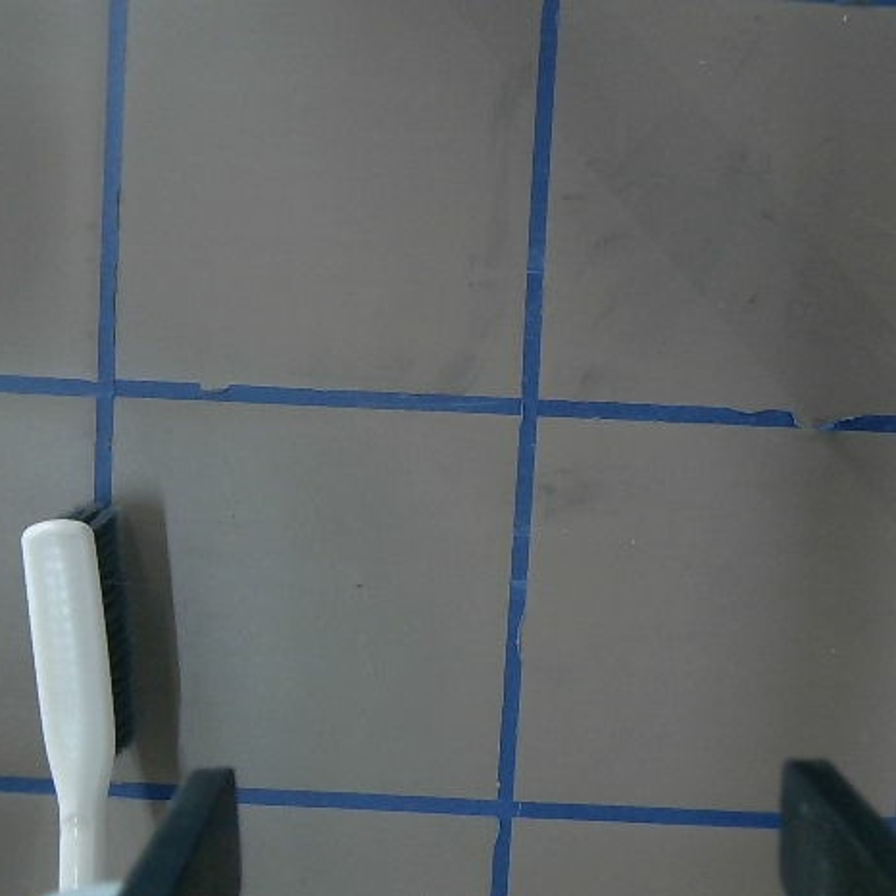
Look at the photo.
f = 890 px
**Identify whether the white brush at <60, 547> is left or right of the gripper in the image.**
left

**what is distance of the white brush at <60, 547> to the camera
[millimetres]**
461 mm

